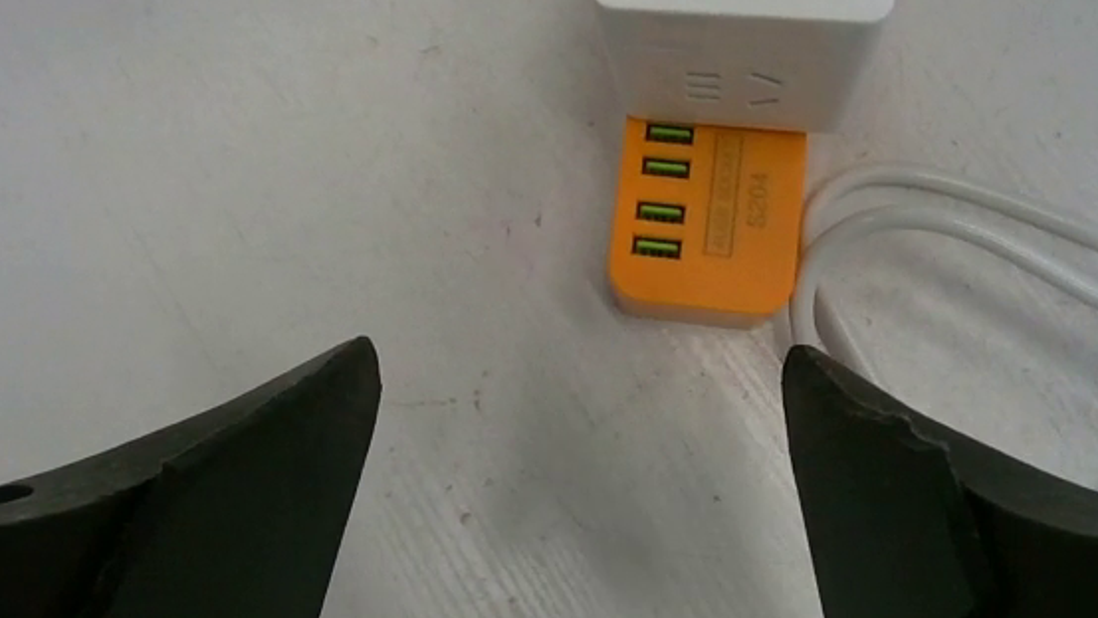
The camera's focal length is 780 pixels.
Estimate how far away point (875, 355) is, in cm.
22.4
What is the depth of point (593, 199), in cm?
23.8
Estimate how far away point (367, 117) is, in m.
0.247
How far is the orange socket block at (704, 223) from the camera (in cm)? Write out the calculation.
Physical span ≈ 4.7 cm
Opposite edges: (615, 215), (796, 233)
Span in the image = √((796 - 615)² + (233 - 215)²) = 182 px
Depth = focal length × physical span / span in the image = 780 × 4.7 / 182 = 20.1 cm
